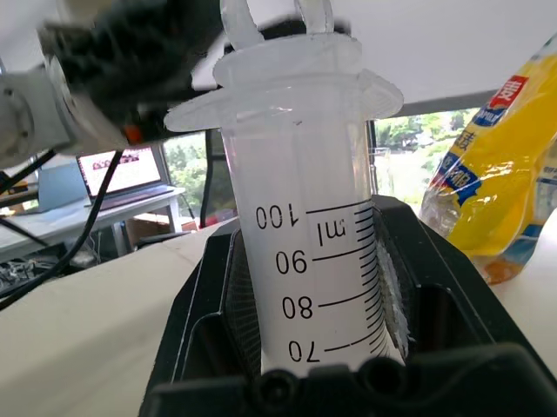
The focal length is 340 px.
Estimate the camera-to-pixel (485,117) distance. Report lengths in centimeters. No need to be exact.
28 centimeters
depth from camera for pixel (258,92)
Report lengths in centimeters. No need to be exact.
7 centimeters
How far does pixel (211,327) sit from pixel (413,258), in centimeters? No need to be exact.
4 centimeters
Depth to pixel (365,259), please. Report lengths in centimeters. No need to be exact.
8 centimeters
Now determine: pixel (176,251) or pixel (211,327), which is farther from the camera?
pixel (176,251)
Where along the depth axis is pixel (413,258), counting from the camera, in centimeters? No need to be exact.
7 centimeters
